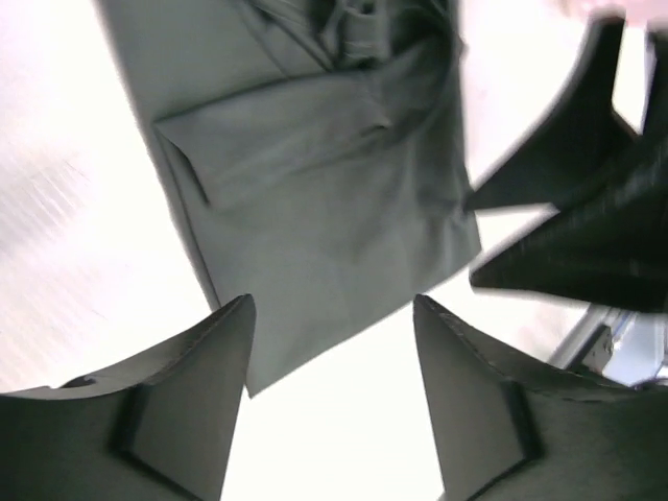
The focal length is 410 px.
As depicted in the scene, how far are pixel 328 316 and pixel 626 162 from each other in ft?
0.605

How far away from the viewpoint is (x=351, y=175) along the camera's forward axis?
25.7 centimetres

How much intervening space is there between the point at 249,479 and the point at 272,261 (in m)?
0.157

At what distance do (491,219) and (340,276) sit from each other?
16.8cm

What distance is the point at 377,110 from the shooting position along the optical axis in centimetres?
25.5

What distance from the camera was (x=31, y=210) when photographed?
0.176 metres

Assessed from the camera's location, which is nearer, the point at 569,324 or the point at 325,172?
the point at 325,172

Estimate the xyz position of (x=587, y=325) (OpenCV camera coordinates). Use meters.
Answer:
(0.329, 0.089, 0.532)

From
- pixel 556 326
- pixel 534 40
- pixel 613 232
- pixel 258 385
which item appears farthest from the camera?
pixel 556 326

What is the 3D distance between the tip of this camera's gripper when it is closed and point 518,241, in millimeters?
94

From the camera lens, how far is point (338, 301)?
27.7 cm

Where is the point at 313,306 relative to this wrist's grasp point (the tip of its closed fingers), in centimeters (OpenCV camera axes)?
(-1.3, 1.5, 11.7)

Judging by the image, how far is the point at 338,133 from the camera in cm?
24.4

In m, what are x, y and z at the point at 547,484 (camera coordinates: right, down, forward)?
(0.032, 0.034, 0.061)

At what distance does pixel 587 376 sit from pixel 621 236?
448 millimetres

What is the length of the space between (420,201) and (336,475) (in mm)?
227

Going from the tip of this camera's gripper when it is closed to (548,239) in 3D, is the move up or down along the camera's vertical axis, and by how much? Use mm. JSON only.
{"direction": "up", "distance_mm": 25}

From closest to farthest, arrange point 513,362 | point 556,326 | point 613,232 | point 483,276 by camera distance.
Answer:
point 513,362 → point 613,232 → point 483,276 → point 556,326

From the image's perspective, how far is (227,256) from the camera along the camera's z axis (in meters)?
0.225

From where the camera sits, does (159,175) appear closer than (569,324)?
Yes

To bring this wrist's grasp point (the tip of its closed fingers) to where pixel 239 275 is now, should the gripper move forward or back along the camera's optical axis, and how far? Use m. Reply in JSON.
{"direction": "forward", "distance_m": 0.083}

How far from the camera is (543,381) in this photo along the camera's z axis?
0.072 metres

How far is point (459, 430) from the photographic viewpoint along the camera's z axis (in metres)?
0.096

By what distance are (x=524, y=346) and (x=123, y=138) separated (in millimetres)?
434

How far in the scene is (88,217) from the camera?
0.189 meters

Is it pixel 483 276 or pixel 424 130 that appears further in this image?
pixel 424 130

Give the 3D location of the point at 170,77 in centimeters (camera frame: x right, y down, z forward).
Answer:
(-7.8, -8.4, 19.0)
